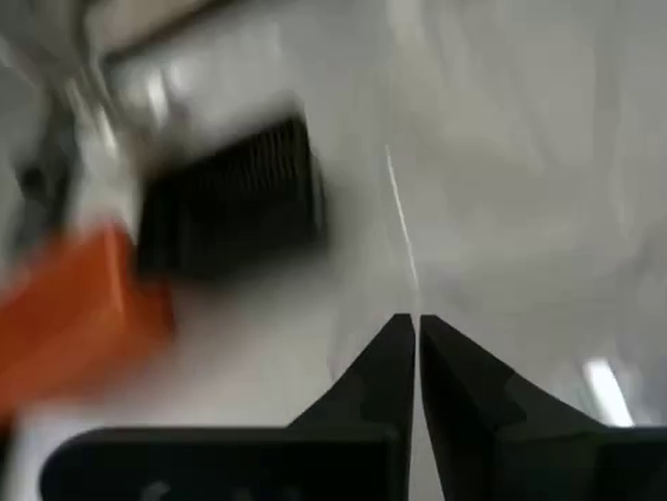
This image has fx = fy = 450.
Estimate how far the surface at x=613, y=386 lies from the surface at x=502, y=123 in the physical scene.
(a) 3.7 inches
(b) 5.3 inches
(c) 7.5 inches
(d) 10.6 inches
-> c
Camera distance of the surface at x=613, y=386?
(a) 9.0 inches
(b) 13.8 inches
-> a
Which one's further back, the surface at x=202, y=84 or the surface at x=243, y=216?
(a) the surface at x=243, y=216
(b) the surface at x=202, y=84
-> b
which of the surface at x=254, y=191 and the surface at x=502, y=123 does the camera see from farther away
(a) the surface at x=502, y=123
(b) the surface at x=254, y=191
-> b
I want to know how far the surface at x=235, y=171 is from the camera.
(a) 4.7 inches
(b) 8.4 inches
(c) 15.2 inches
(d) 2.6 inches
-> c
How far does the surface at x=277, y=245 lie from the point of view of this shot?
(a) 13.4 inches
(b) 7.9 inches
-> a
